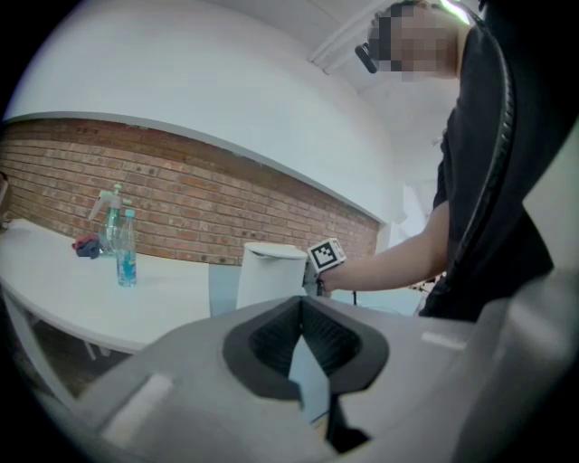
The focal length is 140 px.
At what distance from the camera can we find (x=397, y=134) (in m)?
1.786

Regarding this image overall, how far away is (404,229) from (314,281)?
317.2cm

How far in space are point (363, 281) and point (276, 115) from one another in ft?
3.490

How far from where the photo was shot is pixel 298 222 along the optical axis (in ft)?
3.486

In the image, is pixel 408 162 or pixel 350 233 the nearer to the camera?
pixel 350 233

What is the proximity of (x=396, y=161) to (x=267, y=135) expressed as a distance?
2.251 m

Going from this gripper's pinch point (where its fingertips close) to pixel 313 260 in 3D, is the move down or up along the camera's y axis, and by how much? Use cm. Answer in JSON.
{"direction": "down", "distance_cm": 2.6}

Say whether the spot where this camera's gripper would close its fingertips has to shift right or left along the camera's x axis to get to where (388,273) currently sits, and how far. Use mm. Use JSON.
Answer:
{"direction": "right", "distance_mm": 206}

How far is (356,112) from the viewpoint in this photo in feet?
4.355

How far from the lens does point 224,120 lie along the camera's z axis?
60.1 cm

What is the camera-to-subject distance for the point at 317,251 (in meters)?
0.346

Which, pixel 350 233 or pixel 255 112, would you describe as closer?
pixel 255 112

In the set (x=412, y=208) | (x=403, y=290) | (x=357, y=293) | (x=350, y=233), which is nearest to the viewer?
(x=357, y=293)

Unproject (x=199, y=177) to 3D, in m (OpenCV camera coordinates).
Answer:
(-0.534, -0.301, 0.667)

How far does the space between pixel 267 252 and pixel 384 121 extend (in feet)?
9.366

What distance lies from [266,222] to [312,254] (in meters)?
0.623

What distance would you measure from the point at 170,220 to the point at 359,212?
70.43 inches

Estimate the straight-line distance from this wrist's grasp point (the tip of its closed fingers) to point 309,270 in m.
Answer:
0.253

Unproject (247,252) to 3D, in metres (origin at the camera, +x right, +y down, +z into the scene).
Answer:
(-0.082, 0.041, 0.239)

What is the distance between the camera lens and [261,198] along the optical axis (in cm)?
89.0

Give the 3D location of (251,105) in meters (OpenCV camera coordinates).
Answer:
(-0.260, -0.797, 0.672)

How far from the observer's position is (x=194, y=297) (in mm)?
349

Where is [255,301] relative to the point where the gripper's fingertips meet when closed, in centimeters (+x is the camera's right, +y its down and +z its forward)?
(-7.3, 7.1, 10.7)

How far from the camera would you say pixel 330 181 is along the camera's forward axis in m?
1.074

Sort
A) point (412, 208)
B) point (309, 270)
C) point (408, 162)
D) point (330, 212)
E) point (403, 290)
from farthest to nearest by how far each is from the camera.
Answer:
point (412, 208) > point (408, 162) > point (330, 212) > point (403, 290) > point (309, 270)

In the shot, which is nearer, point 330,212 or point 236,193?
point 236,193

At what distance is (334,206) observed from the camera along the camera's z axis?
1297mm
